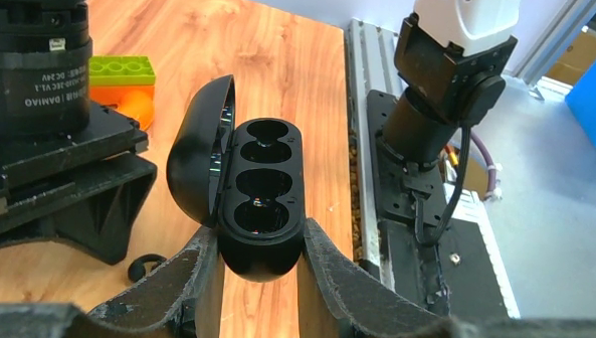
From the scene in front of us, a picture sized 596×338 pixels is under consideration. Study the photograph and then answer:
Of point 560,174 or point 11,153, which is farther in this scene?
point 560,174

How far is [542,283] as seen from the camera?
1.290ft

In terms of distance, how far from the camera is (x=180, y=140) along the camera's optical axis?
0.374 feet

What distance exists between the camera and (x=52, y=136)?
0.590 feet

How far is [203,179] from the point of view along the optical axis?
0.350 feet

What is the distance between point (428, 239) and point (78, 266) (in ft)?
0.890

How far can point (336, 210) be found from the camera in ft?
1.231

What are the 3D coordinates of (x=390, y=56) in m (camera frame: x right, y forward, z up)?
(0.131, 0.634, 0.160)

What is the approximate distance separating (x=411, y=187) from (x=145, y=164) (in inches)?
10.39

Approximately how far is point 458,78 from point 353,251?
0.527 feet

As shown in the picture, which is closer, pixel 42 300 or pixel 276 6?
pixel 42 300

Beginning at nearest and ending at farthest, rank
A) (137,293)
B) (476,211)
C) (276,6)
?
(137,293)
(476,211)
(276,6)

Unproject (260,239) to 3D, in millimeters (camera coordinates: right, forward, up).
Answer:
(-10, 113, -18)

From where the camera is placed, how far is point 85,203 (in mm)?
216

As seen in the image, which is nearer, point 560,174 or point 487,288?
point 487,288

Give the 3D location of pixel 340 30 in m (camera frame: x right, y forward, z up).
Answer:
(0.060, 0.645, 0.203)

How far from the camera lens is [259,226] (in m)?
0.125

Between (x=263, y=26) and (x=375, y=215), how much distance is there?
0.320 m

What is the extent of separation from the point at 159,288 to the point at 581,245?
486mm

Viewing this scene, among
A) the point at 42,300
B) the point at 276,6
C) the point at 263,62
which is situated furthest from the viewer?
the point at 276,6

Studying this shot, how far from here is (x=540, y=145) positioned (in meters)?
0.584

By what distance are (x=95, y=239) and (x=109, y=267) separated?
45 millimetres

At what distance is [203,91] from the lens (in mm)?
133
